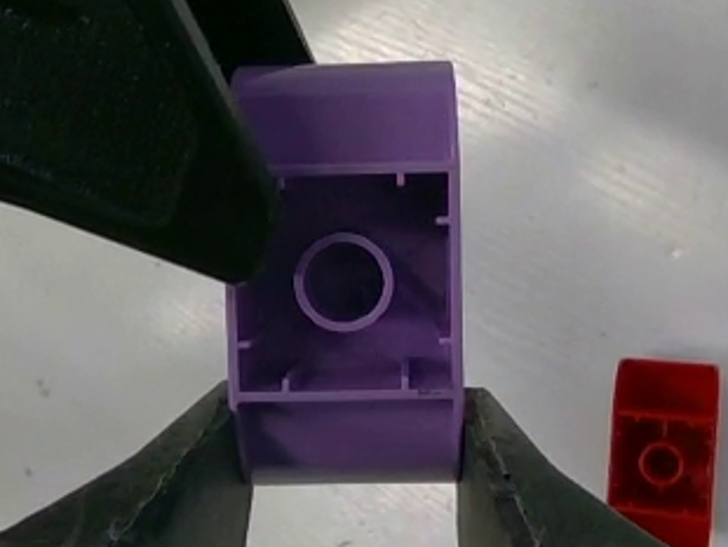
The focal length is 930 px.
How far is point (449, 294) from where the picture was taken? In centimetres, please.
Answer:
12.2 cm
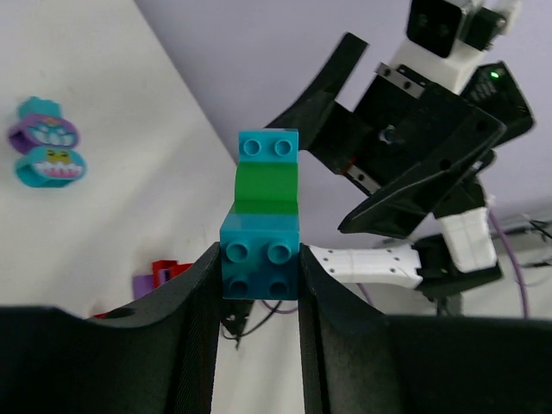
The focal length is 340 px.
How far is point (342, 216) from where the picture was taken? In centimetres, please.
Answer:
87.4 cm
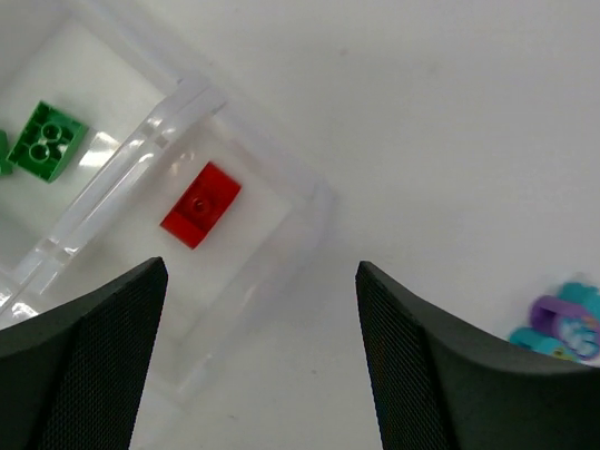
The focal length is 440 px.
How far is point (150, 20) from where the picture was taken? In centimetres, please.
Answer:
31.7 cm
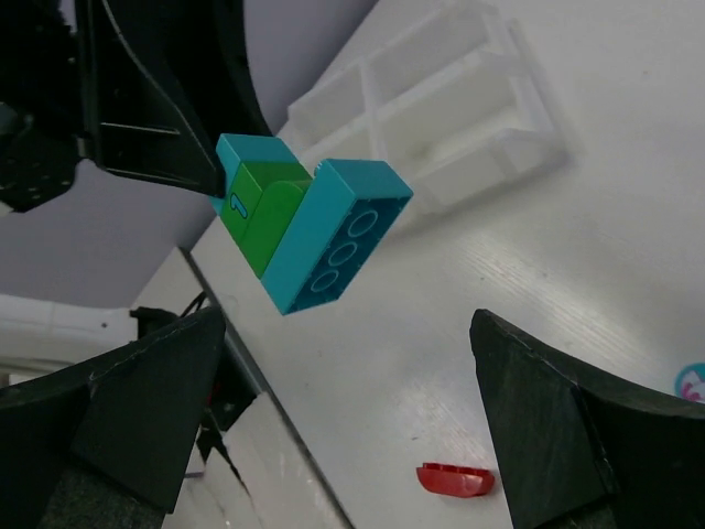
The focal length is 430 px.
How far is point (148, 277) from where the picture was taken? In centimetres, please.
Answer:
83.6 cm
